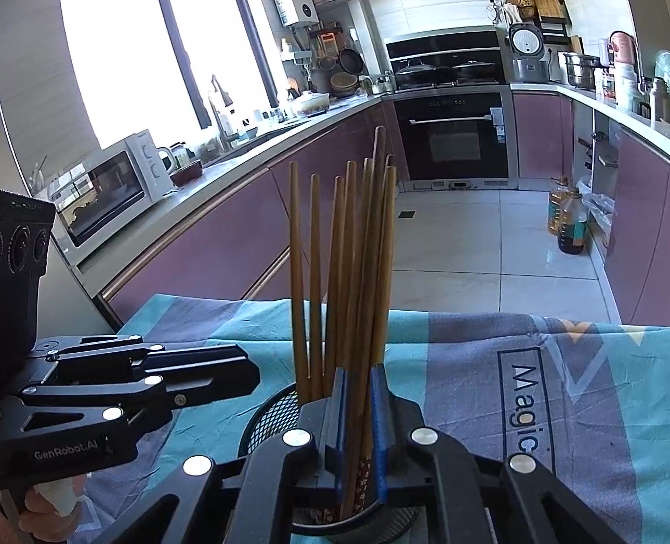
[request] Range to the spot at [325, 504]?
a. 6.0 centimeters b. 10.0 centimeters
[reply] a
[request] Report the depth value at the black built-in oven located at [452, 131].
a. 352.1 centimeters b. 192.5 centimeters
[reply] b
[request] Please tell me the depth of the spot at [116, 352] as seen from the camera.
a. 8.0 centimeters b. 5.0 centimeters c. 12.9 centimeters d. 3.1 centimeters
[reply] c
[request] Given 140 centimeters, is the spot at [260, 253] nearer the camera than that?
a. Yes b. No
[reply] a
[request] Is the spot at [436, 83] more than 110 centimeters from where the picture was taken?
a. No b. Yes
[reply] b
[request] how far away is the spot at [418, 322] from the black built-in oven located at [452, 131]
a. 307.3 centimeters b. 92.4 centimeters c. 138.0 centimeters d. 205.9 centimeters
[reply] d
